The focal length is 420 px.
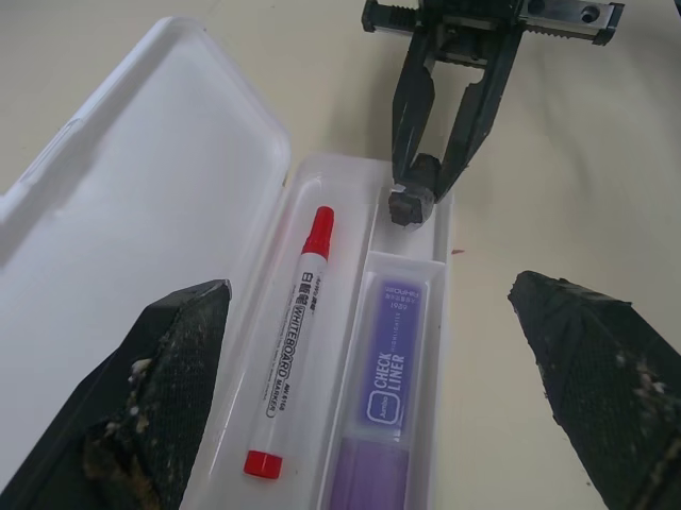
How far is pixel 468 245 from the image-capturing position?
0.734 ft

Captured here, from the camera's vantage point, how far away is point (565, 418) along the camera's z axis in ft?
0.266

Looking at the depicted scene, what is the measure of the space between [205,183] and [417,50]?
11.4 cm

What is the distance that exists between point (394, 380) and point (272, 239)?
9.2 centimetres

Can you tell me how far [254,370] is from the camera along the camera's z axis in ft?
0.591

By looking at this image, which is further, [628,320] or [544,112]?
[544,112]

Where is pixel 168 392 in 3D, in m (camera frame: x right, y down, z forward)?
(-0.028, 0.022, 0.068)

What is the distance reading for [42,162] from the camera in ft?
0.398

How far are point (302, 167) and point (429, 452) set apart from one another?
16.6cm

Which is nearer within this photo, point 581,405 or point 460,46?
point 581,405

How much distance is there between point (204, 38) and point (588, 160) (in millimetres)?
228

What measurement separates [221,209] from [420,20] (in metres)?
0.128

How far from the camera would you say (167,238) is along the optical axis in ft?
0.526

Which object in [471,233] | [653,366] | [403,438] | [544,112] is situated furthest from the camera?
[544,112]

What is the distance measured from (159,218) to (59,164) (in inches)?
1.52

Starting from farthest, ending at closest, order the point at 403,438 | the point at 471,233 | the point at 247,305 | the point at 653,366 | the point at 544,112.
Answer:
the point at 544,112
the point at 471,233
the point at 247,305
the point at 403,438
the point at 653,366

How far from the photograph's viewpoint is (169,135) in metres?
0.164

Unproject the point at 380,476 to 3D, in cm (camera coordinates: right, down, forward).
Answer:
(1.5, 7.8, 15.0)

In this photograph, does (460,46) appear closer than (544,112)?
Yes

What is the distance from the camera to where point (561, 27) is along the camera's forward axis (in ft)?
0.560

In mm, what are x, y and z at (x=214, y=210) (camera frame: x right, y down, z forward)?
(-55, -21, 183)

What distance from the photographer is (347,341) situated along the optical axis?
0.191 metres

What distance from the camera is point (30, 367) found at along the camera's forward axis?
119mm
